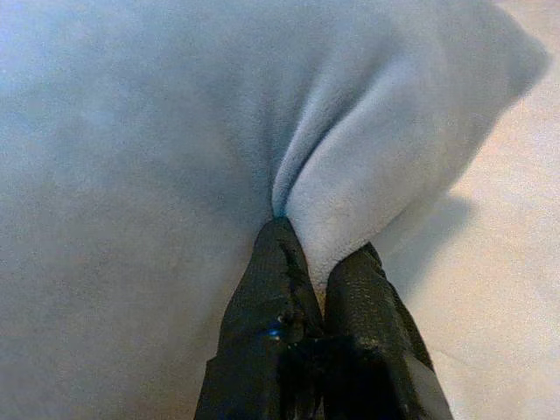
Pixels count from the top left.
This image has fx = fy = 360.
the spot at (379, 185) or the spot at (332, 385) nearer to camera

spot at (332, 385)

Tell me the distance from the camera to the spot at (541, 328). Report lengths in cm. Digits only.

26.8

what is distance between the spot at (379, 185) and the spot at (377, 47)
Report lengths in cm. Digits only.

3.9

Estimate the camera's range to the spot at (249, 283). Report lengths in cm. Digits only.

7.1

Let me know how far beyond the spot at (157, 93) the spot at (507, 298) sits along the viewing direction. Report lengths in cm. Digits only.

19.6

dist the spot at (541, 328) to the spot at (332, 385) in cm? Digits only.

28.7

